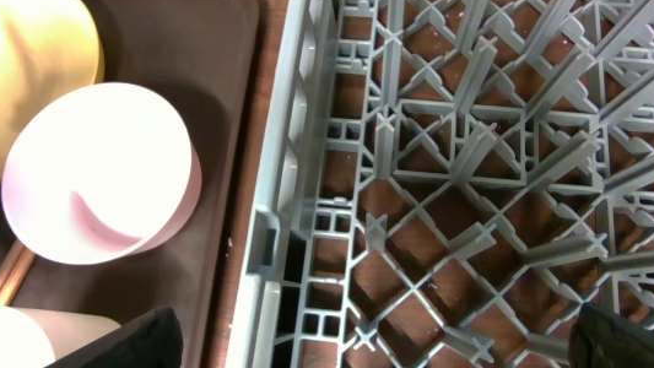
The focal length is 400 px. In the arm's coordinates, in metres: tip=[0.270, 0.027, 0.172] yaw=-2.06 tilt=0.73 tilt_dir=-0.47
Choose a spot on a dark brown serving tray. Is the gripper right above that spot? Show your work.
Dark brown serving tray: pixel (174, 20)
Where the gripper would land: (375, 325)
Offset right in the image: about -0.168 m
Offset up in the image: about 0.240 m
Image right, in the arm's axes = (cos(yaw), sin(yaw)) = (cos(-2.06), sin(-2.06)) = (-0.470, -0.883)
Image up, in the arm's axes = (-sin(yaw), cos(yaw)) = (0.883, -0.470)
Move = offset right * image right + offset up * image up = -0.168 * (-0.470, -0.883) + 0.240 * (0.883, -0.470) = (0.291, 0.036) m
New position = tip + move = (0.270, 0.027) + (0.291, 0.036) = (0.561, 0.063) m
Length of the move = sqrt(0.291^2 + 0.036^2) = 0.293 m
Lined up (within 0.02 m)? 0.293 >= 0.02, so no
